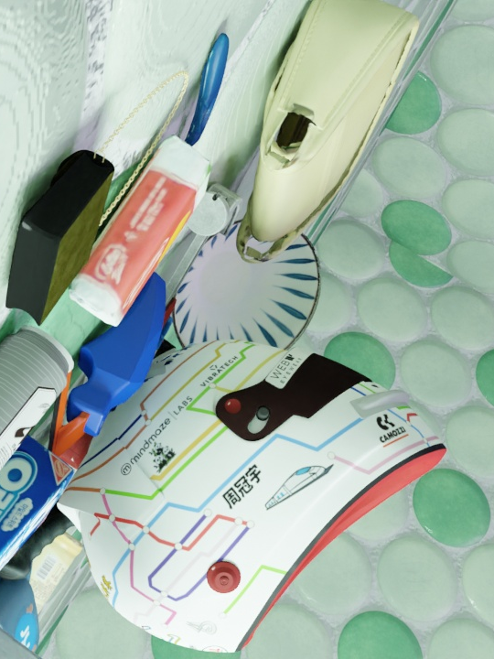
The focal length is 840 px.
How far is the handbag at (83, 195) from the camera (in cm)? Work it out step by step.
Edge pixels: (182, 70), (30, 317)
True size across the view ≈ 15.4 cm
Size in pixels = √((182 - 30)² + (317 - 70)²) = 290 px
Depth = focal length × true size / size in pixels = 840 × 15.4 / 290 = 44.6 cm
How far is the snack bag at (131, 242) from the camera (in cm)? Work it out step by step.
Edge pixels: (195, 148), (88, 312)
True size across the view ≈ 12.3 cm
Size in pixels = √((195 - 88)² + (312 - 148)²) = 196 px
Depth = focal length × true size / size in pixels = 840 × 12.3 / 196 = 52.7 cm
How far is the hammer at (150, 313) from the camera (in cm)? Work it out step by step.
Edge pixels: (238, 211), (49, 448)
True size across the view ≈ 28.7 cm
Size in pixels = √((238 - 49)² + (448 - 211)²) = 303 px
Depth = focal length × true size / size in pixels = 840 × 28.7 / 303 = 79.6 cm
